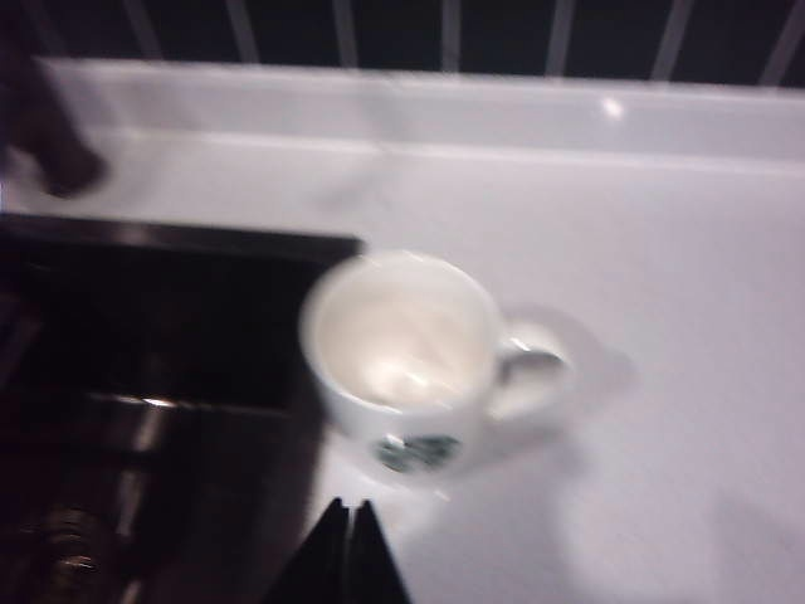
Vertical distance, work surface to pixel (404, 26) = 9.3 centimeters.
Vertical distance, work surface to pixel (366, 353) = 6.5 centimeters.
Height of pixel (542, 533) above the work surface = 0.0 centimeters.
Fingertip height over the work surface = 19.6 centimeters.
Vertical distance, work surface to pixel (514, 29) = 9.3 centimeters.
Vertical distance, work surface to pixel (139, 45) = 7.2 centimeters.
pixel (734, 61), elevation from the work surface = 7.6 centimeters.
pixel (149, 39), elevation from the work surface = 7.7 centimeters.
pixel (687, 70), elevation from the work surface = 6.7 centimeters.
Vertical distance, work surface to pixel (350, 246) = 0.0 centimeters.
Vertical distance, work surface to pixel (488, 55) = 7.4 centimeters.
